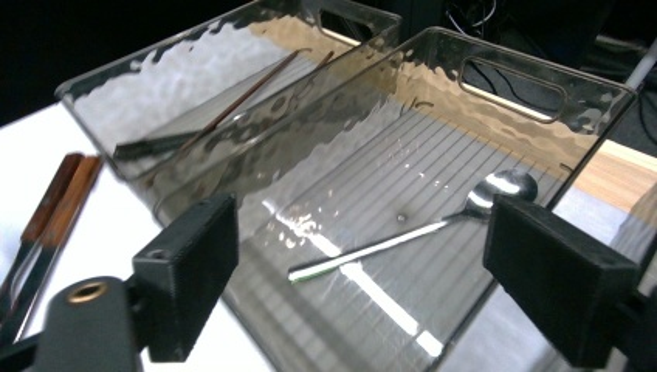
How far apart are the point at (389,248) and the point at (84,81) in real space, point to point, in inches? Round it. It comes to 11 in.
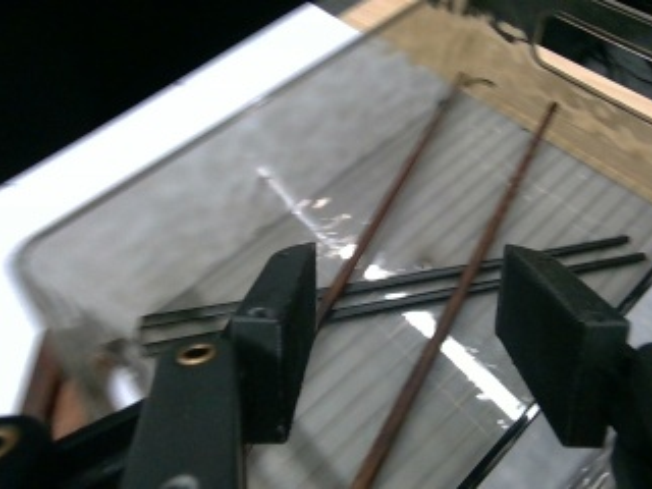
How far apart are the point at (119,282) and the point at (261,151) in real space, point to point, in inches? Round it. It comes to 3 in.
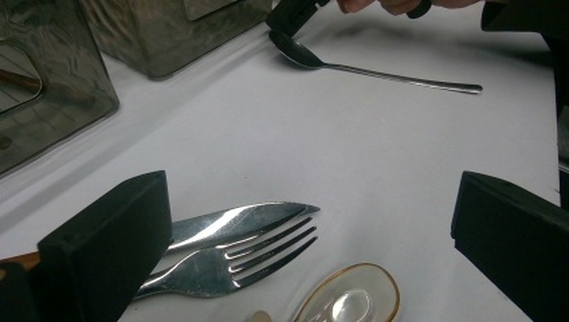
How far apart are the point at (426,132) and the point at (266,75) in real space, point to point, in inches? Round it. It comes to 5 in.
